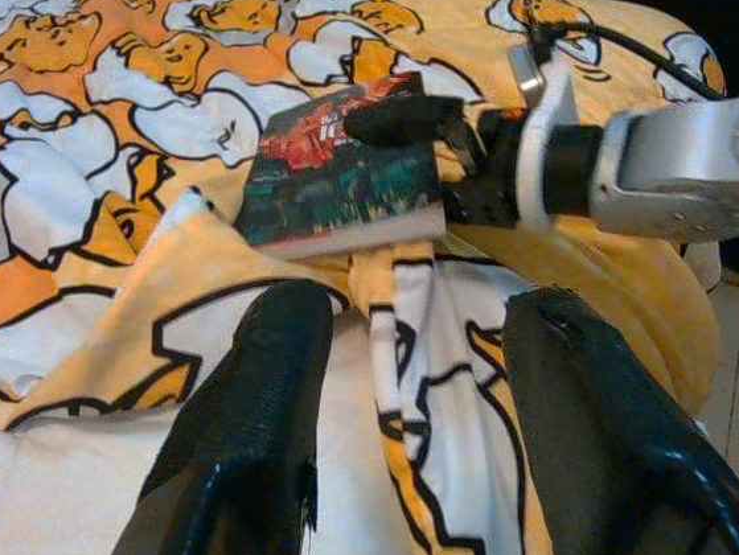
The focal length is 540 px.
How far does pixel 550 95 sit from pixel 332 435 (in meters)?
0.208

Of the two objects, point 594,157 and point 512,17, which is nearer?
point 594,157

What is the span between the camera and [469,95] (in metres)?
0.513

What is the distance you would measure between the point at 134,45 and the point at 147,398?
17.43 inches

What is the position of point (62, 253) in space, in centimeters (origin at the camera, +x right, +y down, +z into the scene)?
(-20.0, -1.6, 34.9)

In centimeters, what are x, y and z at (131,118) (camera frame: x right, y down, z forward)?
(-21.3, -14.2, 47.7)

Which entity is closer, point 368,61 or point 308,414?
point 308,414

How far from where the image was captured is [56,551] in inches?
9.96

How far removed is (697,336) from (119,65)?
0.591m

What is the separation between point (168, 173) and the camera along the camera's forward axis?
426 millimetres

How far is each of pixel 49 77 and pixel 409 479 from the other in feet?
1.786

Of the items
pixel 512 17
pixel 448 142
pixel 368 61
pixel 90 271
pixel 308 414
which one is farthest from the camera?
pixel 512 17

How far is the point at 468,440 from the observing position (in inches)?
11.16

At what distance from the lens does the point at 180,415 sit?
71mm

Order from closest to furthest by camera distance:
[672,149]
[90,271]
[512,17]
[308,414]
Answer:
[308,414], [672,149], [90,271], [512,17]

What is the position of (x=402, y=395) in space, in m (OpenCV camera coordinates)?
(0.017, 0.061, 0.276)

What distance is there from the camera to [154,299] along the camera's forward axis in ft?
0.956

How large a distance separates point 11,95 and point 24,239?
0.765 ft

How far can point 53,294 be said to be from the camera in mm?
342

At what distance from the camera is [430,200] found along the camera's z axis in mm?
295

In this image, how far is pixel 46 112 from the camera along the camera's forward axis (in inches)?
19.53

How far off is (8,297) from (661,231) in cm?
38.2

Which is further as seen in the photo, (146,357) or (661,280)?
(661,280)
